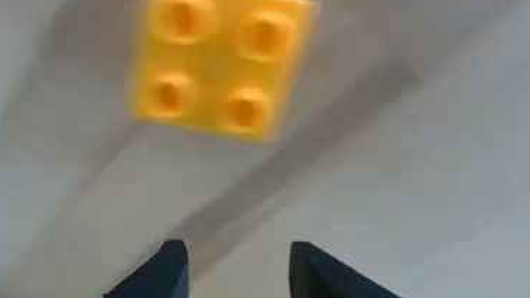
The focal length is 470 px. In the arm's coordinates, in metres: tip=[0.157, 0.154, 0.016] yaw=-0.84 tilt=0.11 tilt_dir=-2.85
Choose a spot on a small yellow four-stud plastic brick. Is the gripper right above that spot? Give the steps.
Small yellow four-stud plastic brick: pixel (220, 48)
Spot straight below the gripper: (237, 201)
Gap right in the picture ≈ -0.006 m
Gap up in the picture ≈ 0.049 m
Picture right, in the arm's axes = (cos(yaw), sin(yaw)) = (cos(-0.84), sin(-0.84)) = (0.667, -0.745)
Picture up, in the arm's axes = (-sin(yaw), cos(yaw)) = (0.745, 0.667)
Move = gap right × picture right + gap up × picture up = -0.006 × (0.667, -0.745) + 0.049 × (0.745, 0.667) = (0.033, 0.037) m
Goal = tip + move = (0.157, 0.154) + (0.033, 0.037) = (0.190, 0.191) m
Length of the move = √(0.033² + 0.037²) = 0.050 m
Lined up (within 0.02 m)? 0.050 ≥ 0.02, so no
